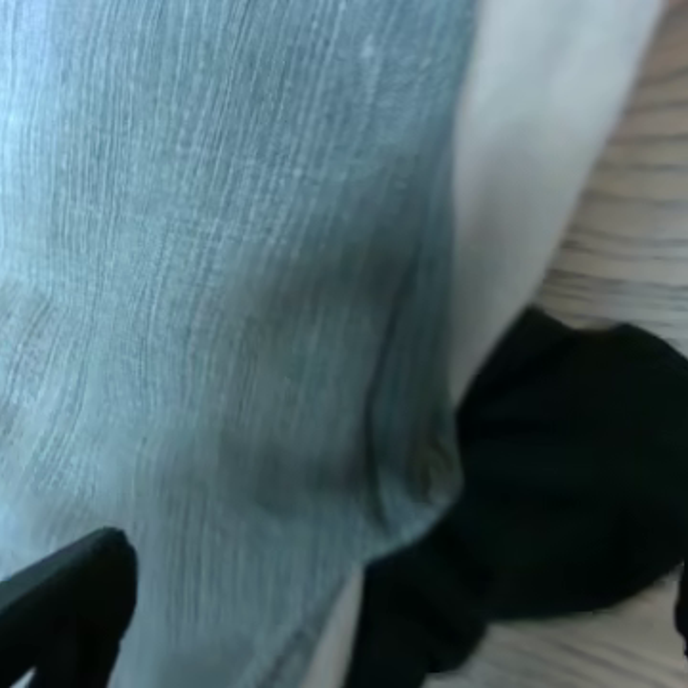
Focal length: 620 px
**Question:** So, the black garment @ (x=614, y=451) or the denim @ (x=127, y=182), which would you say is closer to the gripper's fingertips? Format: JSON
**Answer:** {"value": "black garment"}

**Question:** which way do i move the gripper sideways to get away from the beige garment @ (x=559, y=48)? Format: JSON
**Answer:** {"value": "left"}

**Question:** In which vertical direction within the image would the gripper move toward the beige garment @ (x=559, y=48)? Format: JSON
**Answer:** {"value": "up"}

